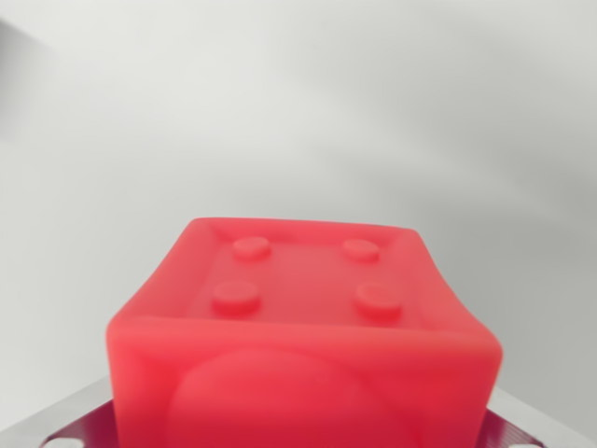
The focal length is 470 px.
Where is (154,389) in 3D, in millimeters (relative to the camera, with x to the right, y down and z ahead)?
(-22, 24, 70)

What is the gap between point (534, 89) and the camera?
24.6cm

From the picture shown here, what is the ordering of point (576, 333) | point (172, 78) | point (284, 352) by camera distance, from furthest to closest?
point (576, 333), point (172, 78), point (284, 352)

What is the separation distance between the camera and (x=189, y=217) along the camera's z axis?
10.35 inches

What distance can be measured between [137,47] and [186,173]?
0.218ft

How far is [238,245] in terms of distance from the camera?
9.2 cm

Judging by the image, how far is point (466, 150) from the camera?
0.254m

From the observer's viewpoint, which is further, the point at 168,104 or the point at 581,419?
the point at 581,419

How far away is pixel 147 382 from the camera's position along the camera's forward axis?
0.070 metres

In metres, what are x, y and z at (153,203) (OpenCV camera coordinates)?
(-0.084, -0.012, 0.261)

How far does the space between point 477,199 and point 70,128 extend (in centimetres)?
22.1

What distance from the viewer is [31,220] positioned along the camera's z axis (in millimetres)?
263

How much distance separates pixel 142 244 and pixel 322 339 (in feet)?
0.726

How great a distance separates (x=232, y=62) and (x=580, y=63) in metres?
0.177

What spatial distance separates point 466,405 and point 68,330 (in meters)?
0.267

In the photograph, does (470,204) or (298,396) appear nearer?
(298,396)

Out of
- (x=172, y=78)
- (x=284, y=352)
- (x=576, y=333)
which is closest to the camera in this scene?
(x=284, y=352)

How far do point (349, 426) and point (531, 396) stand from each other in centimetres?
27.0

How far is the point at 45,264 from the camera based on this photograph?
27.0 cm

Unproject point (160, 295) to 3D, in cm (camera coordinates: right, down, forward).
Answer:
(-2.3, 1.1, 7.4)

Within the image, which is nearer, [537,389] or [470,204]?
[470,204]

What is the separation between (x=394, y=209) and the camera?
10.35 inches

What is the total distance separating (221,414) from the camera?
0.071 m
